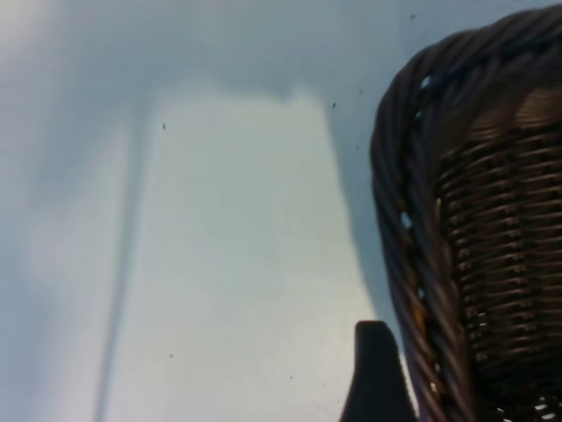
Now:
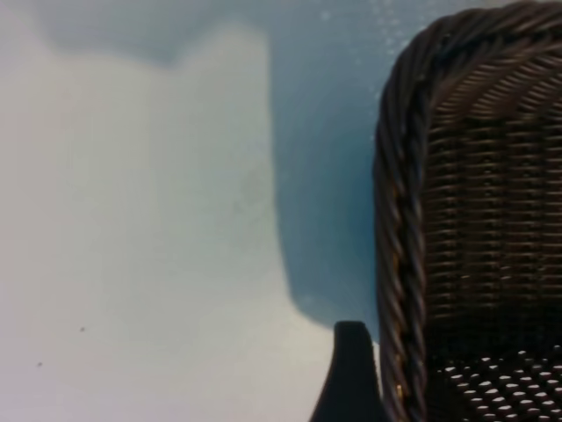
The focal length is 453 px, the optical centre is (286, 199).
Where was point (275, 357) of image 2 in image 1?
out of view
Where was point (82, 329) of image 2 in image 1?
out of view
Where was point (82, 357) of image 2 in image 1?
out of view
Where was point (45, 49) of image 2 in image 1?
out of view
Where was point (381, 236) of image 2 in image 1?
moved
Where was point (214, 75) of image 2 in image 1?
out of view
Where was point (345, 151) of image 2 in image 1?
out of view
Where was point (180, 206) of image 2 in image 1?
out of view
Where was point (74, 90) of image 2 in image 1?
out of view
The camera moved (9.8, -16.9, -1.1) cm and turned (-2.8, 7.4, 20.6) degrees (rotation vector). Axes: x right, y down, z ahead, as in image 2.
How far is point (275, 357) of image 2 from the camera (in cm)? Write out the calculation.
In image 1: out of view, so can't triangulate
Depth by eye ≈ 18.8 cm
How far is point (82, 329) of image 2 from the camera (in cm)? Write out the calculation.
In image 1: out of view, so can't triangulate
Depth by eye ≈ 17.1 cm
